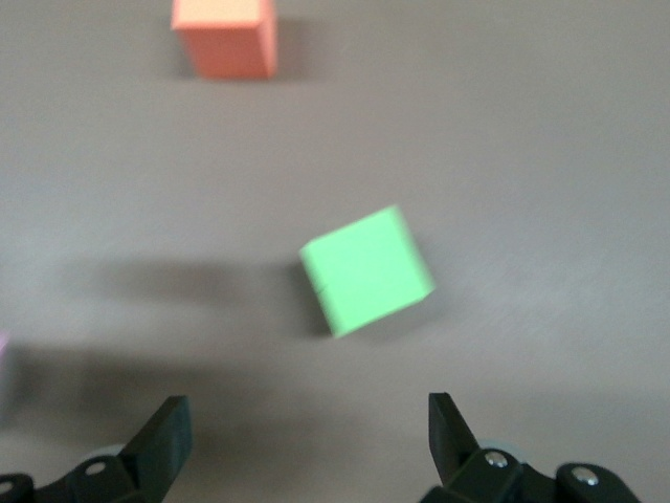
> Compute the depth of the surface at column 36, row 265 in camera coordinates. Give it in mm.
308
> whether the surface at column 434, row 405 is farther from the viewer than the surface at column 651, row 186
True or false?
False
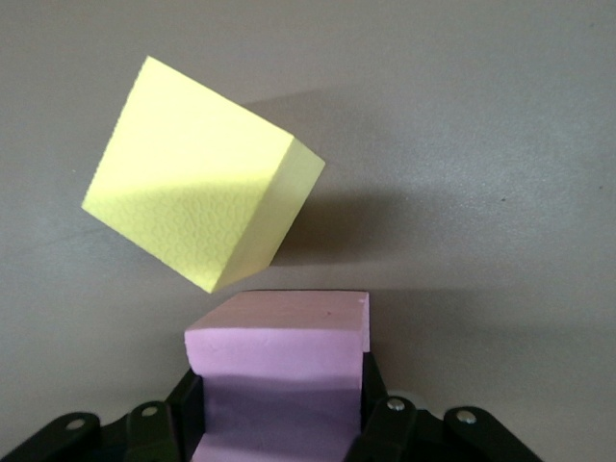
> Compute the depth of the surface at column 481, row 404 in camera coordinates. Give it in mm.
170
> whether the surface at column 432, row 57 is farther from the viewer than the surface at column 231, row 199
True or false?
True
